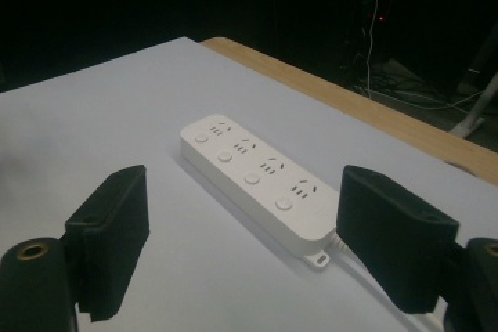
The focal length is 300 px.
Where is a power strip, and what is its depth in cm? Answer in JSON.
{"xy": [288, 201], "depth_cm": 27.6}
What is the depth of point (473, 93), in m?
1.642
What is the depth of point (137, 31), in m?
0.741
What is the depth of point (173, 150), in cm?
38.3
